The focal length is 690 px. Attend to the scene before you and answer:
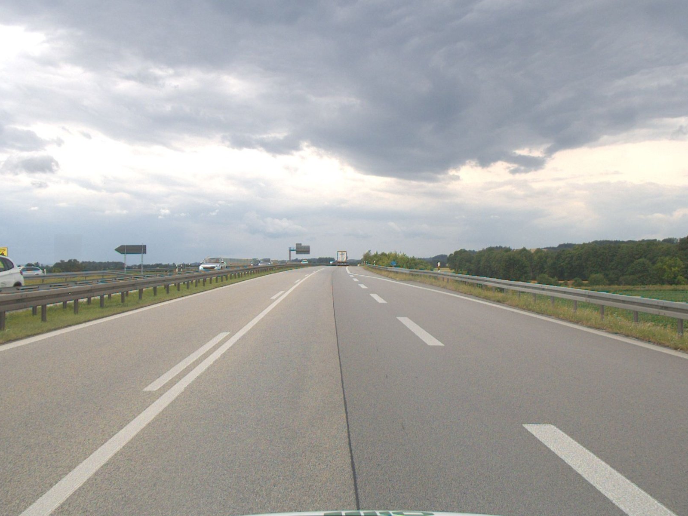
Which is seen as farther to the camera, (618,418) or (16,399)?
(16,399)

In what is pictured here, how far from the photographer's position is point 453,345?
12317mm

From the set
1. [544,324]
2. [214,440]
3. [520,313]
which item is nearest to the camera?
[214,440]

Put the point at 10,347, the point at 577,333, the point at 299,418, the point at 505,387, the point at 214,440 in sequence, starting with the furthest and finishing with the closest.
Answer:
the point at 577,333
the point at 10,347
the point at 505,387
the point at 299,418
the point at 214,440

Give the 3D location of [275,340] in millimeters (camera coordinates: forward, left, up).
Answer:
(12830, 1268, -1453)

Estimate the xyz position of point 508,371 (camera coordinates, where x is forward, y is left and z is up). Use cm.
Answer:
(957, -226, -149)

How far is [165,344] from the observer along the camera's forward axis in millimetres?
11929

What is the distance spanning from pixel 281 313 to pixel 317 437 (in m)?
13.3

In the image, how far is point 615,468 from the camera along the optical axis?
16.9ft

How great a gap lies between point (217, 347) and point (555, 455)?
734 cm

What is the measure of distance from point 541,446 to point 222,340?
8.00 metres

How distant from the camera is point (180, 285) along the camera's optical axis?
1163 inches

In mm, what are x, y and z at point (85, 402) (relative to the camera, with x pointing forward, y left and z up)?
(7200, 2677, -1433)

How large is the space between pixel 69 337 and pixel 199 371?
4885 millimetres

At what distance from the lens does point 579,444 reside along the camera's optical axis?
577 centimetres

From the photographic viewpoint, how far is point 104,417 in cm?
660

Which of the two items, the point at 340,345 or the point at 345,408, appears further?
the point at 340,345

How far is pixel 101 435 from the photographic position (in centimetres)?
588

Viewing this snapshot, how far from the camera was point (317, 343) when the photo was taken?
40.7 ft

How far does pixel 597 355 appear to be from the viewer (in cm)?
1126

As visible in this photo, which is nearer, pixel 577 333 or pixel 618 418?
pixel 618 418

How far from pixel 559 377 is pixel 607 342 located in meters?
4.49

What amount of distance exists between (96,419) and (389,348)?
6258 millimetres
